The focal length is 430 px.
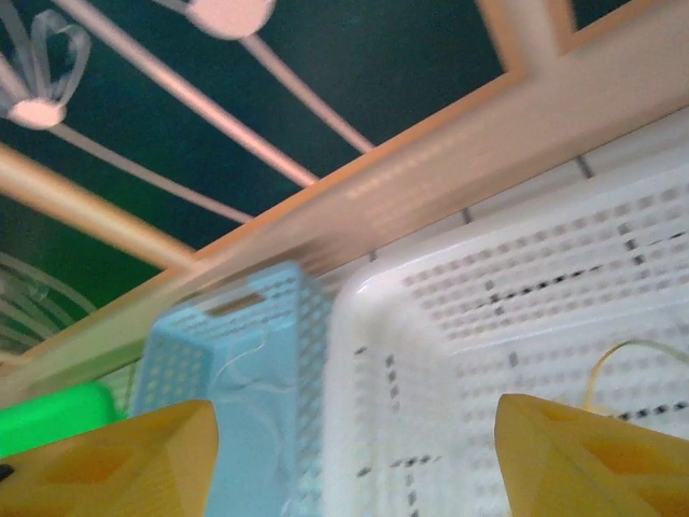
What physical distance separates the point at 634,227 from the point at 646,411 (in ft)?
0.36

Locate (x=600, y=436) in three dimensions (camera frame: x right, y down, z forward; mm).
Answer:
(43, 29, 70)

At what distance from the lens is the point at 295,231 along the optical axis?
393 mm

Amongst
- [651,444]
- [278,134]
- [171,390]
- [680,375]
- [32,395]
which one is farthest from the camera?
[32,395]

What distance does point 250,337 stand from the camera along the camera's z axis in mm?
466

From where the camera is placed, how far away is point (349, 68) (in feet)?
0.88

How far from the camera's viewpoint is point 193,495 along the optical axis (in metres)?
0.08

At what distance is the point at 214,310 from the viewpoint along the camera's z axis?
429 millimetres

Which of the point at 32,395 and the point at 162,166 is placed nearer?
the point at 162,166

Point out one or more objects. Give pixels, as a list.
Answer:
- thin yellowish wire (595, 371)

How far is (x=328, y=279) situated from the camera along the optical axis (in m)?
0.45

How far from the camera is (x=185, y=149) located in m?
0.31

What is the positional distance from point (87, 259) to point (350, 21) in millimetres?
325

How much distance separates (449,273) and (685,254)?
0.13 m

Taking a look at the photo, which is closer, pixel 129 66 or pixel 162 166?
pixel 129 66

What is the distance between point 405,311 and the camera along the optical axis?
29.6cm

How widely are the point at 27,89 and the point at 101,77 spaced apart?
0.158ft

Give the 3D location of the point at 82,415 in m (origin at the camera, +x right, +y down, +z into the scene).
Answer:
(-0.300, 0.174, 0.482)
